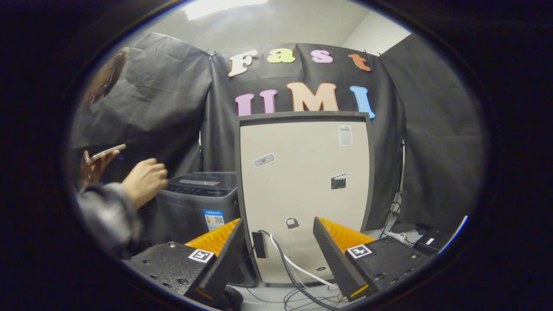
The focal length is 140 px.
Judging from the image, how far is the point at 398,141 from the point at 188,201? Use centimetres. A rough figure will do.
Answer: 137
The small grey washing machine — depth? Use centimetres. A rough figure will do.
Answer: 36
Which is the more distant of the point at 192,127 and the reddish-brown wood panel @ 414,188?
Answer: Can't see any reddish-brown wood panel.
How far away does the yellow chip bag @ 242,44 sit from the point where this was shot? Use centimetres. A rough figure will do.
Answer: Not in the image.
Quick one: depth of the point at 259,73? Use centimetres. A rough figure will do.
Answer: 88
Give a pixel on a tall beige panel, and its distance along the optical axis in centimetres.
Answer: 304,185, 36 cm
